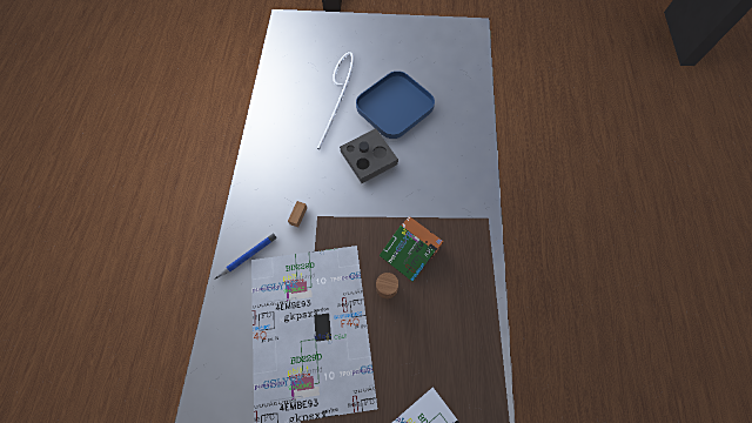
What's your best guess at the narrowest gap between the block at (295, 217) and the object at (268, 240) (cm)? 3.6 cm
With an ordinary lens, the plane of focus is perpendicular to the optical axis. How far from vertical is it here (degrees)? 66°
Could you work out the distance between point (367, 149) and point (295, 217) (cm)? 21.0 cm
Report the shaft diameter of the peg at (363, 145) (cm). 2.1 cm
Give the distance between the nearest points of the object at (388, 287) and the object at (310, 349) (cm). 2.7 cm
